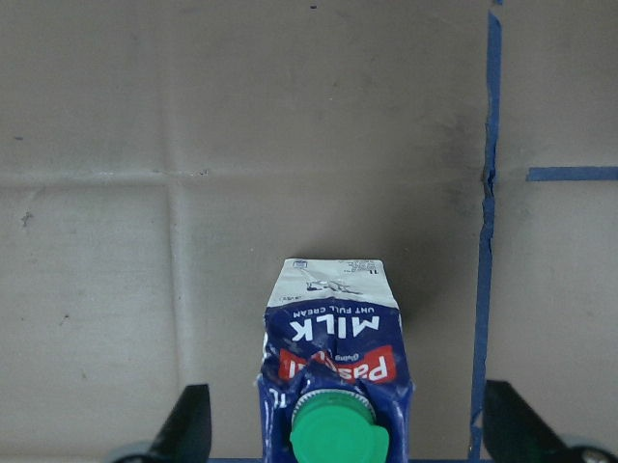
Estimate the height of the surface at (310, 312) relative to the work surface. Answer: ~12.0 cm
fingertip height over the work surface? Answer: ~18.4 cm
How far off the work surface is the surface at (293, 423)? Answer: ~18.2 cm
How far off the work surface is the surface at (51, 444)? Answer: ~0.0 cm
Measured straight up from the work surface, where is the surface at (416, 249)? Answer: ~0.0 cm
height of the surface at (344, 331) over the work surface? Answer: ~13.1 cm
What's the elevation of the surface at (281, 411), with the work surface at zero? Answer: ~18.1 cm
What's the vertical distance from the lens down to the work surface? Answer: ~33.2 cm
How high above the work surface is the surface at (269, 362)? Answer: ~16.4 cm
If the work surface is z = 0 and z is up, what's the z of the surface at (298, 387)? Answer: ~17.7 cm
